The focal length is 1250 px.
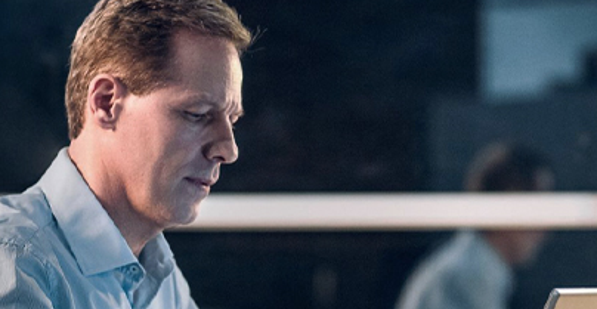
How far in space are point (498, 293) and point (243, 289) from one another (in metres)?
0.68

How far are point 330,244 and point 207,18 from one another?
133cm

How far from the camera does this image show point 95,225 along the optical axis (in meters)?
1.98

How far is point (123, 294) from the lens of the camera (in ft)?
6.74

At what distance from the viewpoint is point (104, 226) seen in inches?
78.0

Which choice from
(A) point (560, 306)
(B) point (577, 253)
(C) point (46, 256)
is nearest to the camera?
(A) point (560, 306)

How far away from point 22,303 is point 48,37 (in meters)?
1.81

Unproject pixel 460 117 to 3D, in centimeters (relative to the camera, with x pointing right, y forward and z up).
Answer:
(42, 325, 10)

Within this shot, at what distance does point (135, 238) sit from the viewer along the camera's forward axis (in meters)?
2.10

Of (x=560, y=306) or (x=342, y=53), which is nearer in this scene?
(x=560, y=306)

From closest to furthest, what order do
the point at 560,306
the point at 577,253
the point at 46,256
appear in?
the point at 560,306
the point at 46,256
the point at 577,253

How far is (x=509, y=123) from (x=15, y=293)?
1788mm

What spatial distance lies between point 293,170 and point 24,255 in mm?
1580

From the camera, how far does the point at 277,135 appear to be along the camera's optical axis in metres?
3.35

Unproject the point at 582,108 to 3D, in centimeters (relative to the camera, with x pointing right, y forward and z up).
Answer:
(73, 318, 12)

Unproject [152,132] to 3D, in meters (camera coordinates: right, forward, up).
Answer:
(-0.23, 2.02, 0.04)

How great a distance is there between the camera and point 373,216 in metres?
3.13

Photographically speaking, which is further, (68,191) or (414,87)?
(414,87)

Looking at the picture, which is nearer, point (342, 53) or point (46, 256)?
point (46, 256)

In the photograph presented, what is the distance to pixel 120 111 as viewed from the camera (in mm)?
2040

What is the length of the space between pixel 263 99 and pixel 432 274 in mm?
644

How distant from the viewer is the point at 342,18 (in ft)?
10.9
